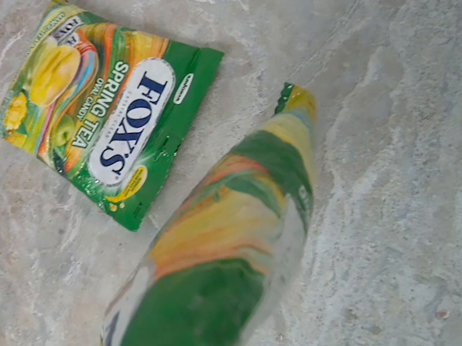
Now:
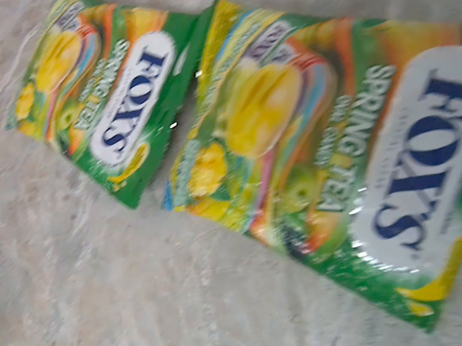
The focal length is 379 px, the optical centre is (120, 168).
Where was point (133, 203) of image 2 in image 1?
[133, 226]
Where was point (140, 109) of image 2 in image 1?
[138, 132]
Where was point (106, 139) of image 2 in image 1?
[104, 159]
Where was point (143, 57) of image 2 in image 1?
[142, 81]
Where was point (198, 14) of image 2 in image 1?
[198, 47]
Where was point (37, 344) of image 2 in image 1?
out of view
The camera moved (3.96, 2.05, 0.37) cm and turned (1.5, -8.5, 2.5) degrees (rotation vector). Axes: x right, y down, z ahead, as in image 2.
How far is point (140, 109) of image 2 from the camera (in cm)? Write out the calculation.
Match in image 1: (138, 132)
Lens distortion: small
Without the rotation = (138, 132) rotated by (-1.5, 8.5, -2.5) degrees = (194, 139)
Shift in x = 194 − 140 = 54 px
Pixels from centre = 194 − 120 = 74 px
Depth = (focal length × move right − pixels from centre × move ahead) ÷ shift = (379 × 3.96 − 74 × 0.37) ÷ 54 = (1500.84 − 27.38) ÷ 54 = 1473.46 ÷ 54 = 27.3 cm
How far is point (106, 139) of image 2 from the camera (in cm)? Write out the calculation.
Match in image 1: (104, 159)
Lens distortion: small
Without the rotation = (104, 159) rotated by (-1.5, 8.5, -2.5) degrees = (160, 168)
Shift in x = 160 − 106 = 54 px
Pixels from centre = 160 − 120 = 40 px
Depth = (focal length × move right − pixels from centre × move ahead) ÷ shift = (379 × 3.96 − 40 × 0.37) ÷ 54 = (1500.84 − 14.8) ÷ 54 = 1486.04 ÷ 54 = 27.5 cm
